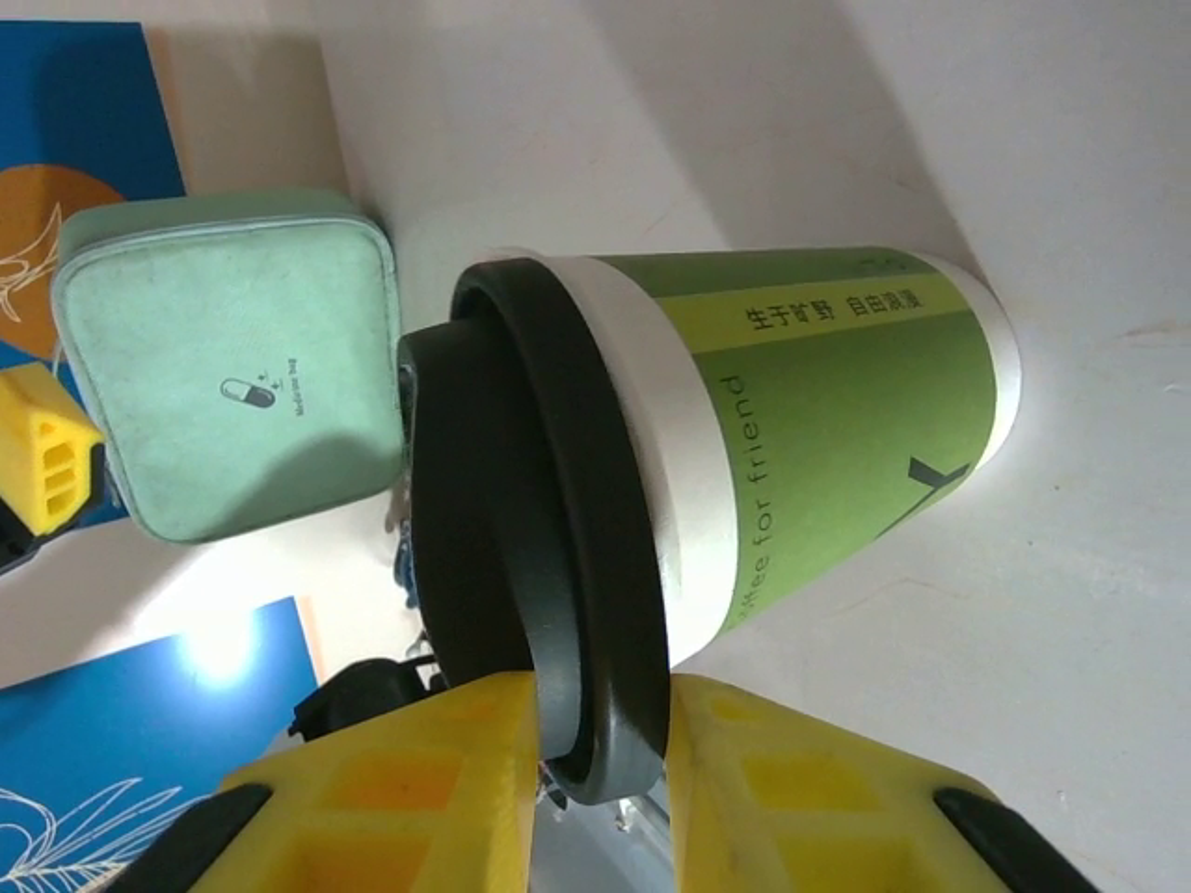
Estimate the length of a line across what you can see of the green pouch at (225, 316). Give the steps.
Actual size ≈ 26.2 cm
Edge pixels: (215, 197), (245, 529)
Size in pixels = √((245 − 215)² + (529 − 197)²) = 333 px
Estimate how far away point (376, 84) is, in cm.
51.5
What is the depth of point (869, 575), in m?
0.22
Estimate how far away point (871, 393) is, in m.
0.13
